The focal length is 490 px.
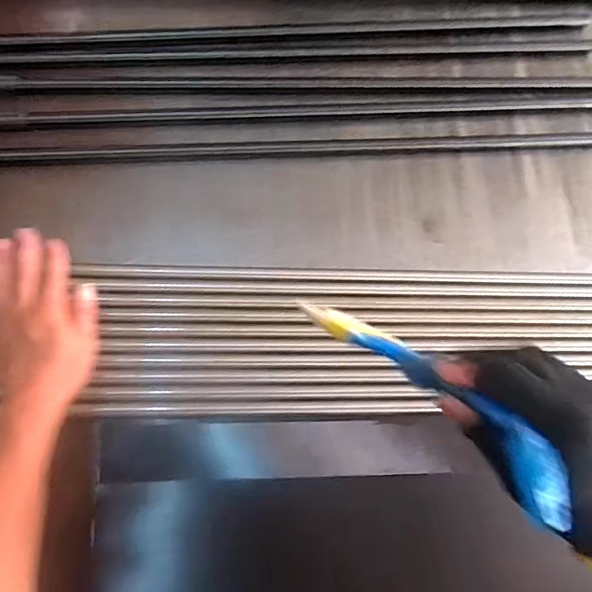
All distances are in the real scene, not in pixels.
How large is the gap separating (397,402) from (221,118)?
422 mm

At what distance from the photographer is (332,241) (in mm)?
586

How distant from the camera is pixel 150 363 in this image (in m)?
0.487

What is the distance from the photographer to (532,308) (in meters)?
0.584

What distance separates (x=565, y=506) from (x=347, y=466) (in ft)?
1.143

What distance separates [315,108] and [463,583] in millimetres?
594

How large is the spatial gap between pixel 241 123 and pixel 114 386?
1.236 ft

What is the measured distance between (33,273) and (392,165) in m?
0.433

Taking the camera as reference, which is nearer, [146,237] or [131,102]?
[146,237]

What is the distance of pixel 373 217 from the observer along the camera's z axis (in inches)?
23.67

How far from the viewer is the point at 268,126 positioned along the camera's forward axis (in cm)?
64.2

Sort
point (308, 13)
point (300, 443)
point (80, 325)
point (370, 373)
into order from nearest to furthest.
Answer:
point (80, 325) < point (370, 373) < point (300, 443) < point (308, 13)

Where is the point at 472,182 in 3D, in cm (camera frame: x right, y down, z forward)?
(21.7, -14.1, 62.8)

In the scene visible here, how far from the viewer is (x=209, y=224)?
1.914ft

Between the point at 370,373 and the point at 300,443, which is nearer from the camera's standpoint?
the point at 370,373

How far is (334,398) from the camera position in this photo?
20.15 inches

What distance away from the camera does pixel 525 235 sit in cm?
61.3

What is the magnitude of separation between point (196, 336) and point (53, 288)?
0.148 metres

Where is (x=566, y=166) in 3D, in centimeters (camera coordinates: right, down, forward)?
(34.0, -16.4, 64.8)

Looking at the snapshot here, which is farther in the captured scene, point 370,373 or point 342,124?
point 342,124

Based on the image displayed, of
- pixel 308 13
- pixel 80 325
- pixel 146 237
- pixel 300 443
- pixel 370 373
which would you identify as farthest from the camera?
pixel 308 13

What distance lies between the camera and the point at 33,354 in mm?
403

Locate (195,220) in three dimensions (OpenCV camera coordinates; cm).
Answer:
(-12.2, -9.2, 58.4)
